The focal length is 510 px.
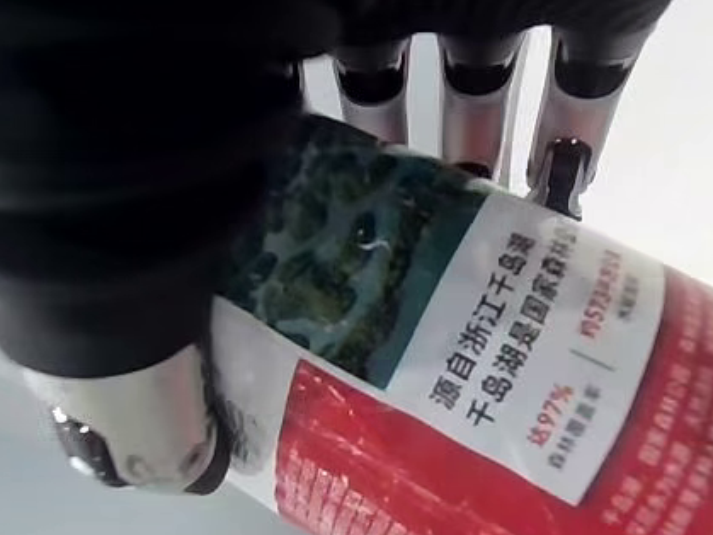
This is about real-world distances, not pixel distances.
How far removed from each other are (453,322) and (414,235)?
16 millimetres

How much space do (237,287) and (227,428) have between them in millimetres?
27

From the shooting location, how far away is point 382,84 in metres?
0.12

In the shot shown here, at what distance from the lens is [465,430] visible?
0.242 feet

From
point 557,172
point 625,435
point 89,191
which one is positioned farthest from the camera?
point 557,172

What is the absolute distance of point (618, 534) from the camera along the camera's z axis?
6.7cm

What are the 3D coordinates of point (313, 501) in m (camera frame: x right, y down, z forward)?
(-0.007, 0.040, 0.084)

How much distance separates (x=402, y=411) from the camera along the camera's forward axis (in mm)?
75

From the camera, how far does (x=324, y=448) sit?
0.08 meters

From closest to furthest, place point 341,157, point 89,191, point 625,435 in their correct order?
1. point 89,191
2. point 625,435
3. point 341,157

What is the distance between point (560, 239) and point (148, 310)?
2.55 inches

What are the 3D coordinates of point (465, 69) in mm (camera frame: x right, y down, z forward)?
(24, -43, 118)

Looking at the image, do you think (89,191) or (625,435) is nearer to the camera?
(89,191)

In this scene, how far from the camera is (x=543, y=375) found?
0.244 feet

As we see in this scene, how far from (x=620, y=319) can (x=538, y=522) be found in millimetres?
33

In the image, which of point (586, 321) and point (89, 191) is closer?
point (89, 191)

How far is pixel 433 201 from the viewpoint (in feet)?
0.28

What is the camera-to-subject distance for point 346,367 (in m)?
0.08

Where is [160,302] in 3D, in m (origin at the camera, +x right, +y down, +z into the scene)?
(-0.023, 0.004, 0.061)

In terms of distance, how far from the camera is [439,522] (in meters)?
0.07

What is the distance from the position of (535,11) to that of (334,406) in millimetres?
61

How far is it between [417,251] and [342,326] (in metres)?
0.02

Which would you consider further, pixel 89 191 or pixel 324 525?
pixel 324 525
